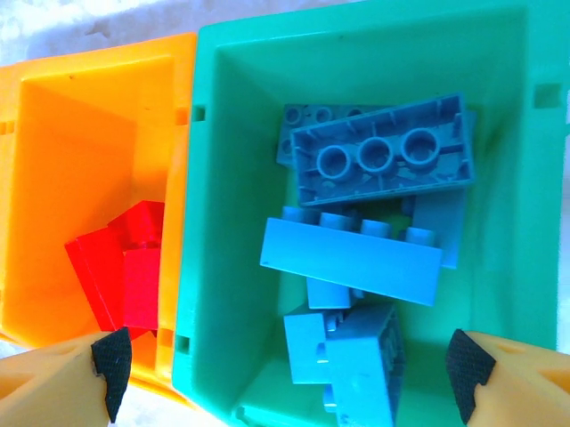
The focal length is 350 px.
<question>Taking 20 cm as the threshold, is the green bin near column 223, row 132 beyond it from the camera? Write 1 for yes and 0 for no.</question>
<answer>0</answer>
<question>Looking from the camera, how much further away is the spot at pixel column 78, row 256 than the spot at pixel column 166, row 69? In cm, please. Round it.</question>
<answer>4</answer>
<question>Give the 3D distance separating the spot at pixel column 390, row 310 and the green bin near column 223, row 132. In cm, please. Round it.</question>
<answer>11</answer>
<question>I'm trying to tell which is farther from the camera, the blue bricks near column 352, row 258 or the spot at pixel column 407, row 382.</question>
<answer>spot at pixel column 407, row 382</answer>
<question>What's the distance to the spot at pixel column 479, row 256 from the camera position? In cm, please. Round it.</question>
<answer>15</answer>
